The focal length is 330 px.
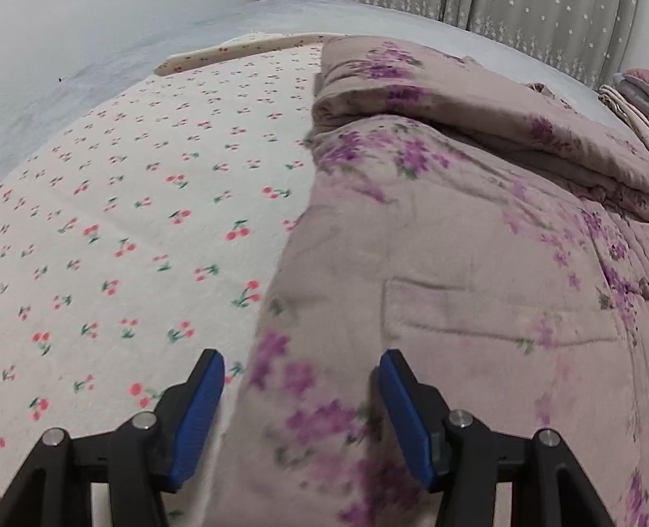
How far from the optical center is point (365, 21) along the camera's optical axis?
30.06 inches

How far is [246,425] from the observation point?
11.0 centimetres

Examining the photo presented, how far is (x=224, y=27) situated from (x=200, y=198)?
0.67m

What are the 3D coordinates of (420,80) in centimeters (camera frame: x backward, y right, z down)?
(-25.4, 9.0, -16.7)

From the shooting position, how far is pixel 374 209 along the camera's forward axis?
0.575ft

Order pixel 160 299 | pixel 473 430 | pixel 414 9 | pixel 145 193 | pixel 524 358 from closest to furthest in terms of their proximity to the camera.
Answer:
pixel 473 430 → pixel 524 358 → pixel 160 299 → pixel 145 193 → pixel 414 9

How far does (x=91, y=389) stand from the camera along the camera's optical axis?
13.0cm

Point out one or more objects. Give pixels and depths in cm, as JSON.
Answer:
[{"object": "white cherry-print bedsheet", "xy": [113, 218], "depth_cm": 20.1}]

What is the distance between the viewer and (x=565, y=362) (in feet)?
0.43

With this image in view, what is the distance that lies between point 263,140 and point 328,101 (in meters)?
0.07

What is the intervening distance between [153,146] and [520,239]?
0.30 metres

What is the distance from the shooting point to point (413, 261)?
15.7 cm

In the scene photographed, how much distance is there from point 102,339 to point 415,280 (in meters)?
0.17

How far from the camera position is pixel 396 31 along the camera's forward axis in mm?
703

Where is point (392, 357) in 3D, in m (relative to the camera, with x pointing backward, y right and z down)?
(-0.111, 0.025, 0.033)

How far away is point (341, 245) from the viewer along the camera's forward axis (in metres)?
0.16

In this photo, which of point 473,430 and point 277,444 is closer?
point 473,430

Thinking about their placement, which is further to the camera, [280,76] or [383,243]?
[280,76]
